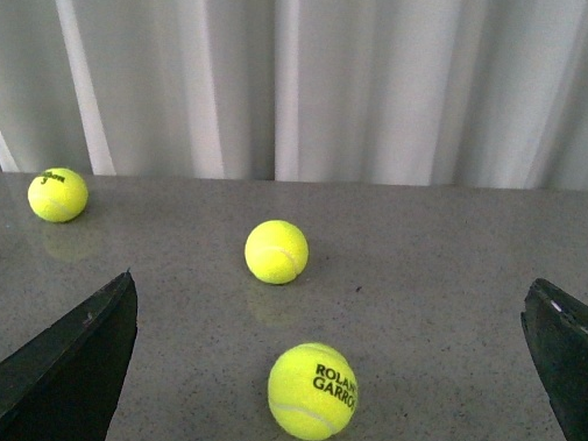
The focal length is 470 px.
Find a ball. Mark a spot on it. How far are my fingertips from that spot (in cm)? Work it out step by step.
Where the fingertips would meet: at (320, 288), depth ≈ 10.0 cm
Ball: at (313, 393), depth ≈ 32.4 cm
Ahead = object depth − fingertip depth = 32.4 − 10.0 = 22.4 cm
Right of the fingertips ≈ 1.3 cm
Down from the fingertips ≈ 12.5 cm
Straight-line distance = √(ahead² + right² + down²) = √(22.4² + 1.3² + 12.5²) = 25.7 cm
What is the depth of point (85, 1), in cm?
56.5
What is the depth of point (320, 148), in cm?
67.3
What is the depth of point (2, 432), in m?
0.06
